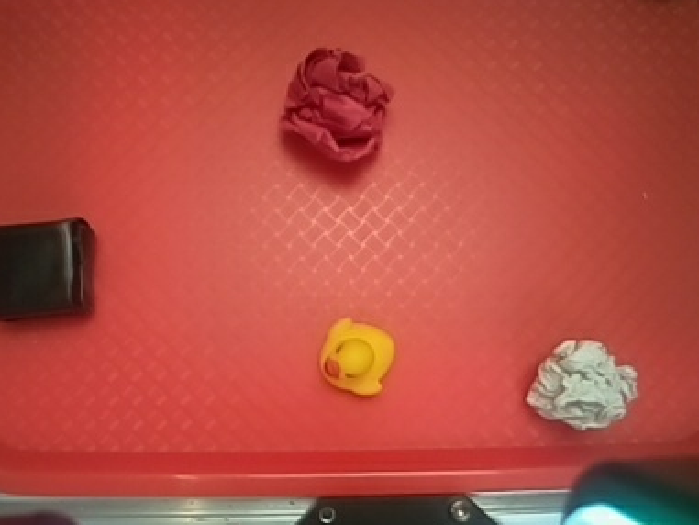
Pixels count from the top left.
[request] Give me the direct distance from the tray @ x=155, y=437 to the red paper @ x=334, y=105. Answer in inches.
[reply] 7.0 in
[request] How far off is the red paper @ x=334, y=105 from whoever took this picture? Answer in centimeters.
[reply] 29.0 cm
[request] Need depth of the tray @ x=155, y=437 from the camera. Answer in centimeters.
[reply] 27.7 cm
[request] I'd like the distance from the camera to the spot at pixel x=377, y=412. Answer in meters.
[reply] 0.282 m
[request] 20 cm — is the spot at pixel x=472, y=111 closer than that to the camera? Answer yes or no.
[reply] No
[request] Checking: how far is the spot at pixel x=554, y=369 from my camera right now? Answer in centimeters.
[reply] 27.8 cm
